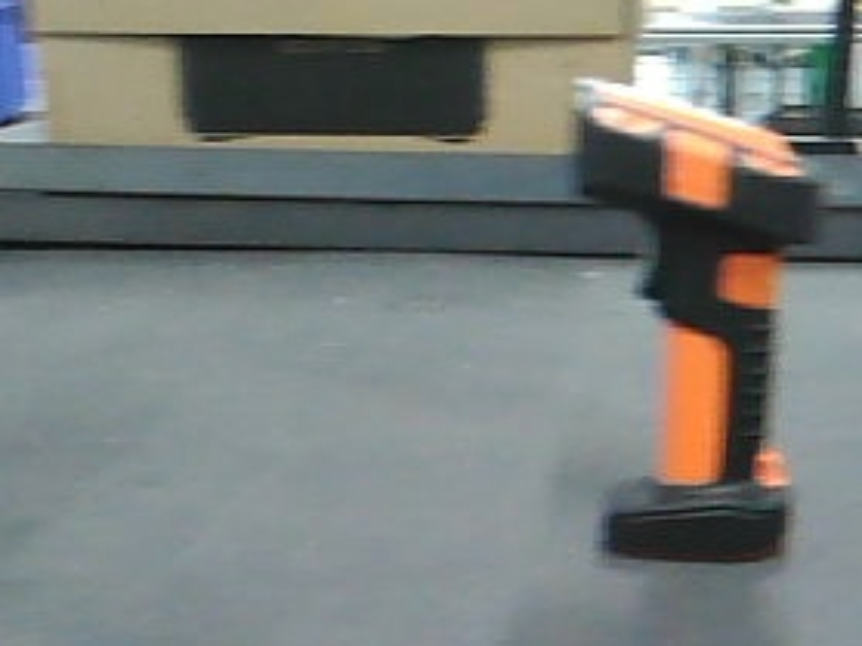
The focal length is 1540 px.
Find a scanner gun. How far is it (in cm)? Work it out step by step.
Location: (702, 323)
Endpoints: (696, 109), (696, 561)
Apparent size = 561 - 109 = 452 px
Real size ≈ 17.0 cm
Distance from the camera = focal length × real size / apparent size = 1540 × 17.0 / 452 = 57.9 cm
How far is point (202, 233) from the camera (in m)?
1.194
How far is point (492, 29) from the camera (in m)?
1.143
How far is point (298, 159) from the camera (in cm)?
116.2
